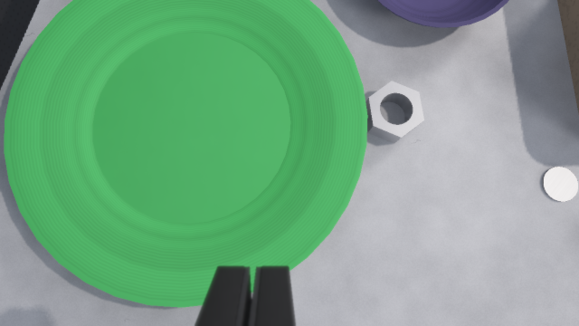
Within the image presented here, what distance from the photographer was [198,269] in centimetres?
23.9

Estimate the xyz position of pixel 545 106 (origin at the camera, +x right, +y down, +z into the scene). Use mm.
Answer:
(172, -38, 275)

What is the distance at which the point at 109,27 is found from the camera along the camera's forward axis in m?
0.268

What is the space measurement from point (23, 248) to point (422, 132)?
0.262 meters

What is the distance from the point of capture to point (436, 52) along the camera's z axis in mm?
280

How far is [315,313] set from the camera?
24.8 cm

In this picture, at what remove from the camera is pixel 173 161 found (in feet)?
0.850

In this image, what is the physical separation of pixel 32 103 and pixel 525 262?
322mm

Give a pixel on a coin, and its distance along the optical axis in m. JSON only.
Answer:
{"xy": [559, 184], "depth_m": 0.263}

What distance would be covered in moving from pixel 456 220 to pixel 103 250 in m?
0.216

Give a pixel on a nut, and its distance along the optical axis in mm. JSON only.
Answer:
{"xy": [402, 100], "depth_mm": 263}

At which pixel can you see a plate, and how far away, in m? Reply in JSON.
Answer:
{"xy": [184, 140], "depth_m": 0.262}

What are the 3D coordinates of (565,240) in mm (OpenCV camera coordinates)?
(174, 49, 258)

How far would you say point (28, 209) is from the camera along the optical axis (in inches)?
9.45

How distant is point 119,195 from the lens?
0.255 m

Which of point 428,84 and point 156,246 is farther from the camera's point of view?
point 428,84

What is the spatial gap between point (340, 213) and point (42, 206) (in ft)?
0.578

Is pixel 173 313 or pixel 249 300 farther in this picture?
pixel 173 313

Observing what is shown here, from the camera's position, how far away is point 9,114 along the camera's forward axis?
0.250 metres

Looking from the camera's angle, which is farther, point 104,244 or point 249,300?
point 104,244
